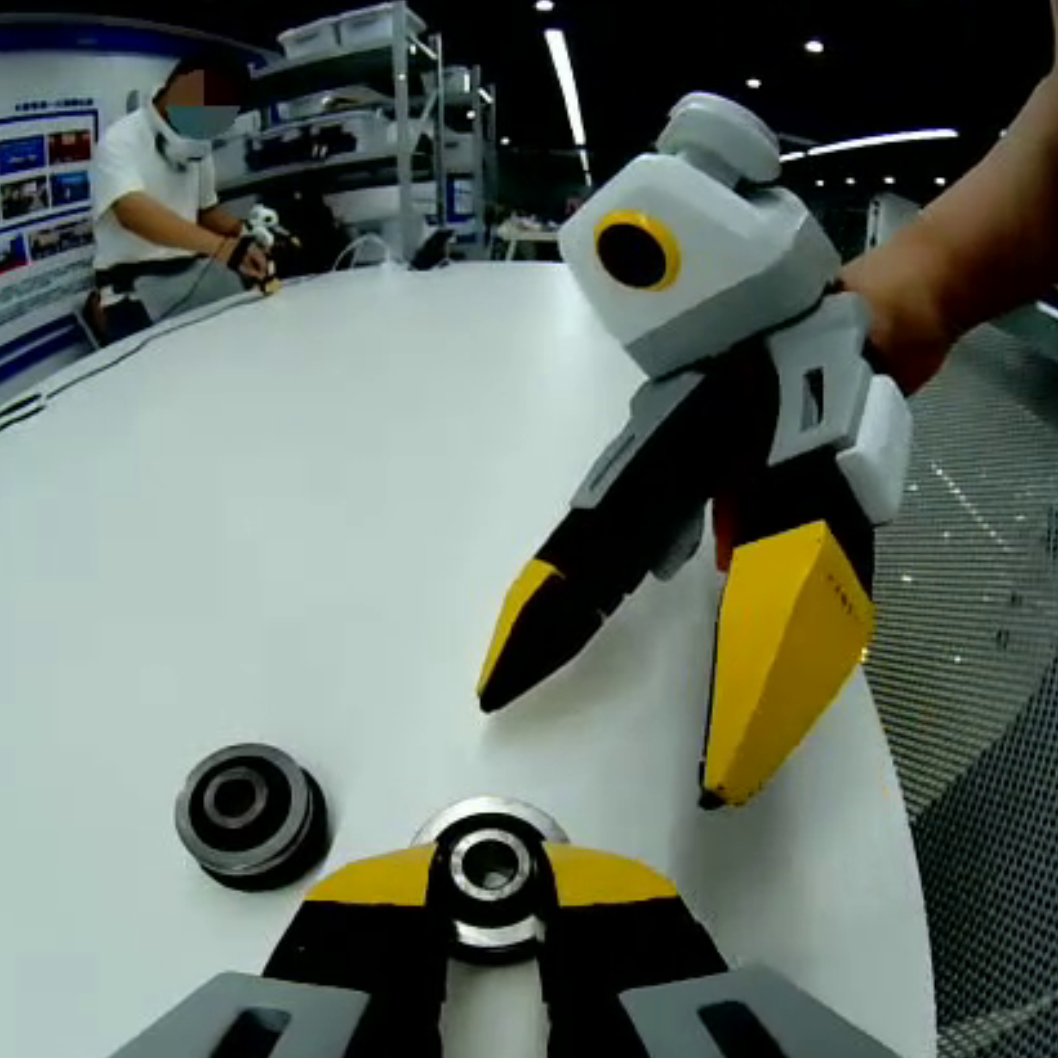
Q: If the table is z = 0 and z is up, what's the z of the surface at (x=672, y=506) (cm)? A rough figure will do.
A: Its height is 5 cm.
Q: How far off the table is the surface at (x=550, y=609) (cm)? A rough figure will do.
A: Its height is 3 cm.
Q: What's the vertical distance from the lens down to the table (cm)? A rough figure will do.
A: The camera is at 15 cm.
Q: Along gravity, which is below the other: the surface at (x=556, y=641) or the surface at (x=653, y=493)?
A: The surface at (x=556, y=641) is lower.
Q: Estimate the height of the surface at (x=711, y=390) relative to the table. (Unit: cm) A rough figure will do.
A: It's 9 cm up.
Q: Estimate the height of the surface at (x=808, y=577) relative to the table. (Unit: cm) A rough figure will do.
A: It's 9 cm up.
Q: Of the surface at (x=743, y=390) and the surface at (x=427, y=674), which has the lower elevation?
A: It's the surface at (x=427, y=674).
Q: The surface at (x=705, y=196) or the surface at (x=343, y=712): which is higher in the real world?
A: The surface at (x=705, y=196) is higher.
